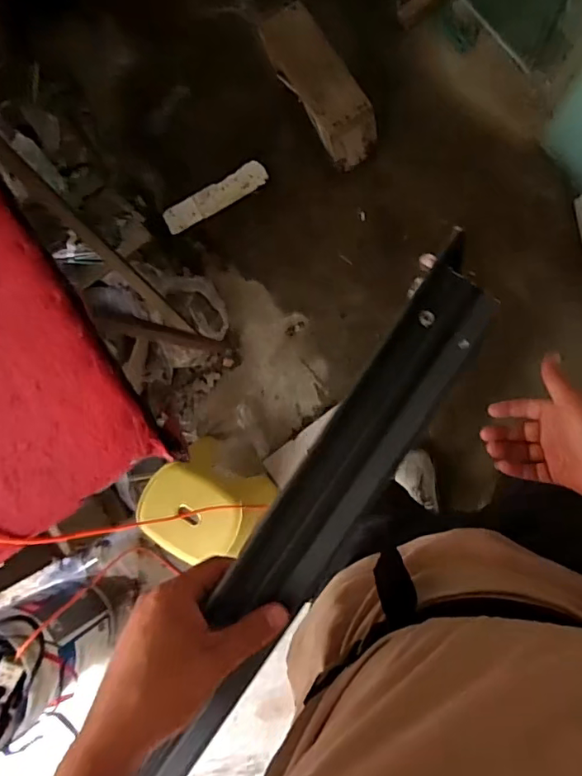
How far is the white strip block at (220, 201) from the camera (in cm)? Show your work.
Edge pixels: (166, 226), (265, 169)
Actual size ≈ 35.4 cm
Size in the image = sqrt((265 - 166)^2 + (226 - 169)^2) = 114 px
Focal length ≈ 520 px
Depth = focal length * actual size / size in the image = 520 * 35.4 / 114 = 161.5 cm
